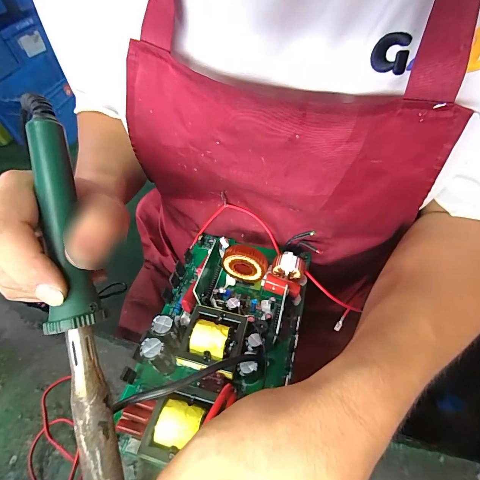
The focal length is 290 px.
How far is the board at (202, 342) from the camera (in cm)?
24.6
